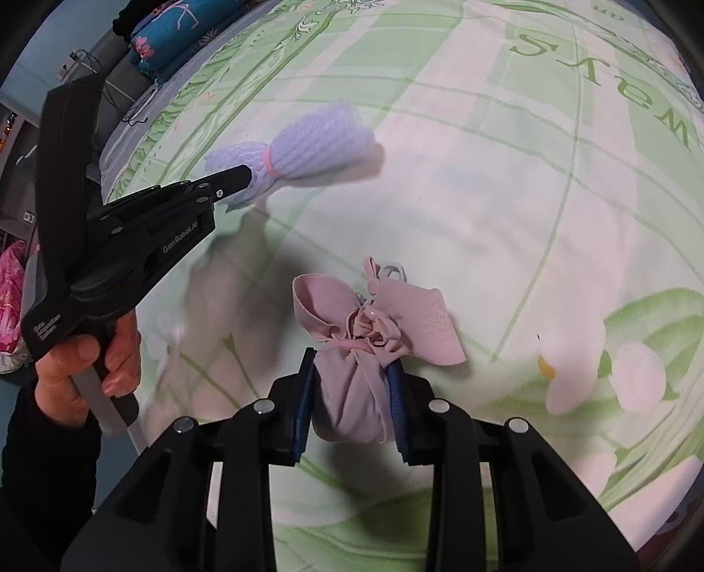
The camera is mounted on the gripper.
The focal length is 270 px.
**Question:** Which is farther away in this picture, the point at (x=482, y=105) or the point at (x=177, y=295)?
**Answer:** The point at (x=177, y=295).

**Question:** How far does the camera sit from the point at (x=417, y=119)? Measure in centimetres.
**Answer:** 17.0 cm.

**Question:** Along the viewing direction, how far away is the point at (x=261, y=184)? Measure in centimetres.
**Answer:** 19.4 cm.

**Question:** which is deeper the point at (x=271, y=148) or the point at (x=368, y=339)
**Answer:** The point at (x=271, y=148).

